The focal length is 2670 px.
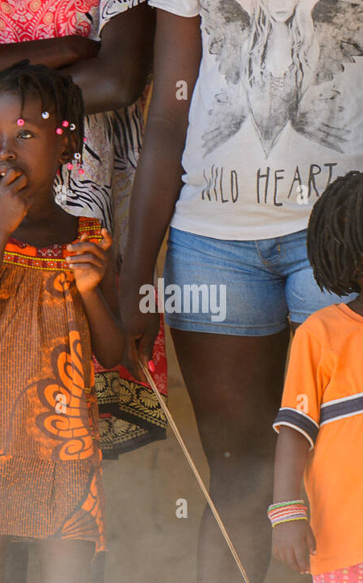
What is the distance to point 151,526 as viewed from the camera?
8.89 metres

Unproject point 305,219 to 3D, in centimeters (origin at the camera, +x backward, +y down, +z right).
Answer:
(-524, -14, 24)

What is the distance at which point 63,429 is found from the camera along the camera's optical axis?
5.04 metres

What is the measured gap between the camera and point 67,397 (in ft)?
16.6

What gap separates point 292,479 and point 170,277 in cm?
71

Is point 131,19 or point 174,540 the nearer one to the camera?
point 131,19

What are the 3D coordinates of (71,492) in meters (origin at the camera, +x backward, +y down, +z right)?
(-5.01, 0.38, -0.21)

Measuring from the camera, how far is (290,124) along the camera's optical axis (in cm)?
524

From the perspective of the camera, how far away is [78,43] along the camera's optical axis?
5545 millimetres

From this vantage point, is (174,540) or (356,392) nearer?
(356,392)

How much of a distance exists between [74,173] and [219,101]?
47 cm

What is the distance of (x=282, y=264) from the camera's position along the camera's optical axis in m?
5.31

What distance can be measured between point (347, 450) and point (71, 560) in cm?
56

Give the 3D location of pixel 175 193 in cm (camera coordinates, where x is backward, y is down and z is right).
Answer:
(-557, -20, -1)

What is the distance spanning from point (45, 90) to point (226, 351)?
0.72 m

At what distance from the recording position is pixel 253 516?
18.4ft

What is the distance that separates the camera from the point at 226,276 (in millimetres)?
5325

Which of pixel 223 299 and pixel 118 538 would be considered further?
pixel 118 538

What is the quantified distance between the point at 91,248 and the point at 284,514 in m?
0.61

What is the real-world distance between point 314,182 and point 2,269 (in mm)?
643

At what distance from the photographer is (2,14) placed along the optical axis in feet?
18.6
